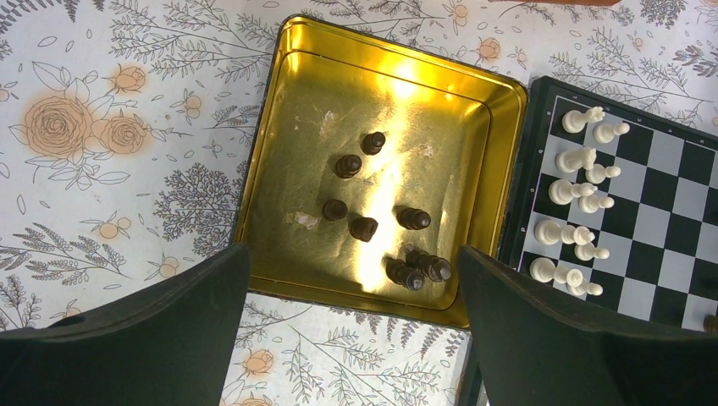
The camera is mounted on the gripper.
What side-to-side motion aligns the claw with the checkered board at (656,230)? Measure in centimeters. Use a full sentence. Measured sideways from the fingers, the position of the checkered board at (656,230) is 25.0cm to the right.
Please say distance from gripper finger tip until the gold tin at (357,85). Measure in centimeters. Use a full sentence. The gold tin at (357,85) lies roughly 16.4cm from the fingertips.
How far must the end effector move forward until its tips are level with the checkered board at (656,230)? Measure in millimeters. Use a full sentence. Projected onto the approach axis, the distance from the fingertips to the checkered board at (656,230) comes to 97mm.
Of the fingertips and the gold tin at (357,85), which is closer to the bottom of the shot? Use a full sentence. The fingertips are nearer the bottom of the shot than the gold tin at (357,85).
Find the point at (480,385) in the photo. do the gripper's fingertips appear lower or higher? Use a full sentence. The gripper's fingertips are higher in the photo.
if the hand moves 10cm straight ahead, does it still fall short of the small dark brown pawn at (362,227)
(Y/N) N.
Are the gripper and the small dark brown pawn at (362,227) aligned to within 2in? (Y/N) N.
